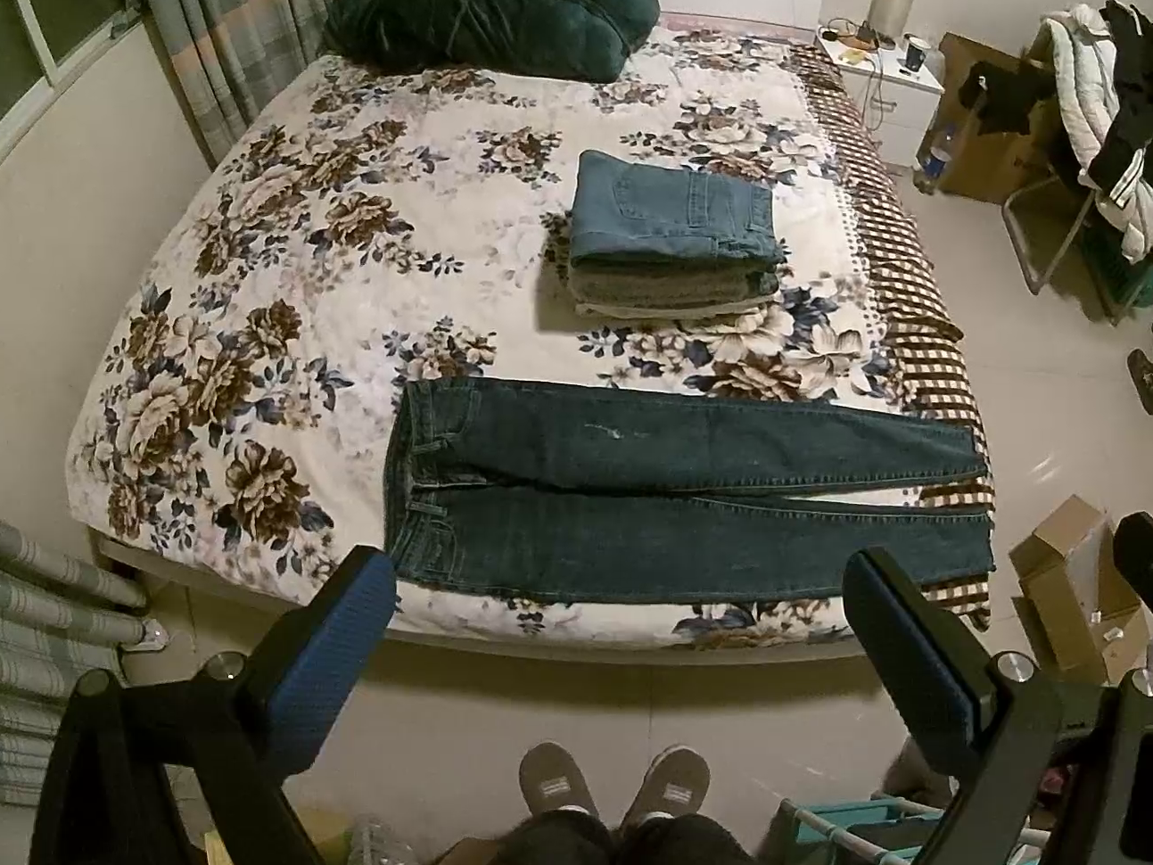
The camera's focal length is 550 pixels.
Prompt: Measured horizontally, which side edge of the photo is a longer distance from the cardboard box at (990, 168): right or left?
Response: left

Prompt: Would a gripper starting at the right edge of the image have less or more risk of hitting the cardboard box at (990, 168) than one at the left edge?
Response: more

